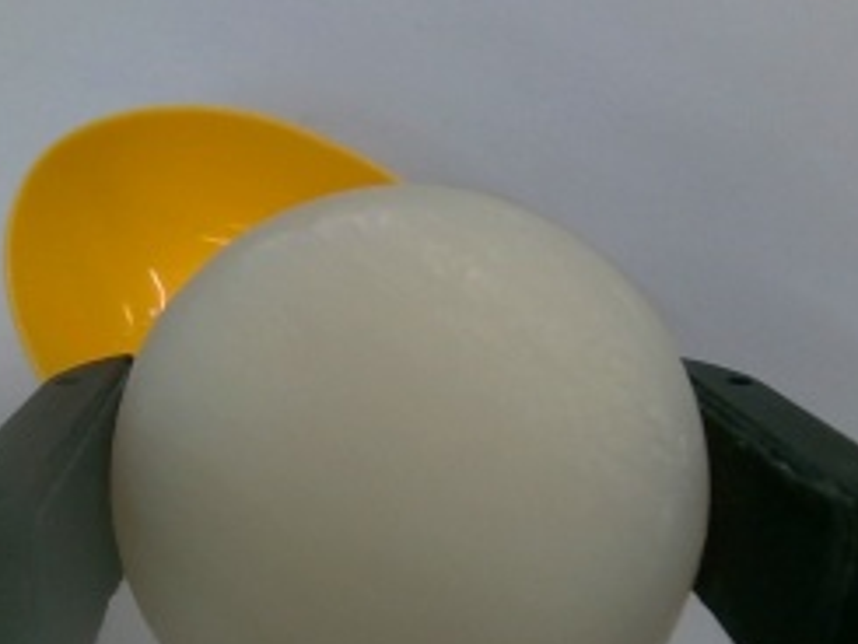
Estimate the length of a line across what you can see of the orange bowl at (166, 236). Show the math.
Actual size: about 6.4 cm
Edges: (11, 303), (278, 124)
Apparent size = sqrt((278 - 11)^2 + (303 - 124)^2) = 321 px
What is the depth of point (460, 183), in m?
0.202
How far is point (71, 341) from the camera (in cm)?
15.5
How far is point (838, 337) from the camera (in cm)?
18.0
